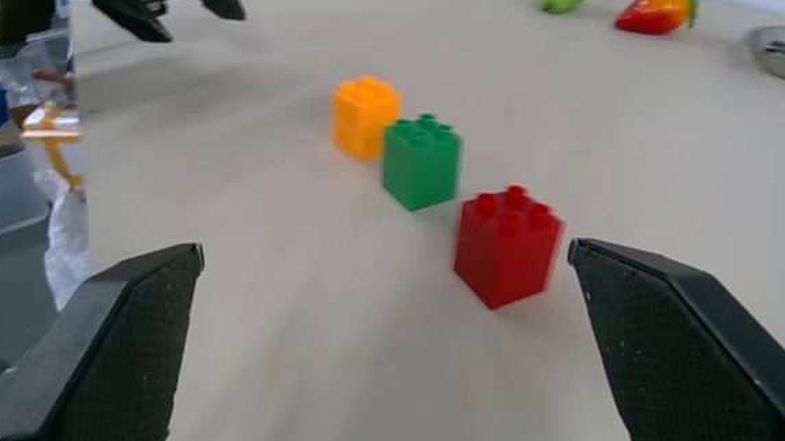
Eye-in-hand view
[request] Depth check: which is nearer the camera, the orange-yellow cube at pixel (367, 103) or the green cube at pixel (422, 148)?
[reply] green cube
[request] Could you tell me whether the red cube at pixel (507, 232) would fit into a gap 0.8 inches wide? (Y/N)
[reply] N
[request] Ignore everything else; how wide is the orange-yellow cube at pixel (367, 103), in inches?
[reply] 1.6
[request] To pick up the green cube at pixel (422, 148), how wide is it across, in inches?
[reply] 1.6
[request] What's the z-distance of the red cube at pixel (507, 232) from the camera, in inches?
[reply] 8.0
